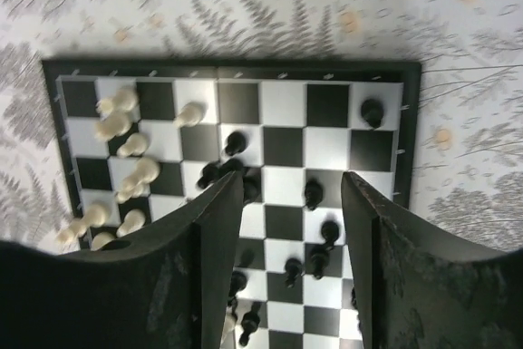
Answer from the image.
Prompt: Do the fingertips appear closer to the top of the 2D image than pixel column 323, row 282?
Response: Yes

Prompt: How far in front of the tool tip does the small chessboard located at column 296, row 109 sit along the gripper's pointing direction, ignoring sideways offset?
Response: About 9.4cm

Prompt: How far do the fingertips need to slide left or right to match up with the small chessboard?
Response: Right: 0.4cm

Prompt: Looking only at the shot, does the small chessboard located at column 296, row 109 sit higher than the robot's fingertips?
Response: Yes

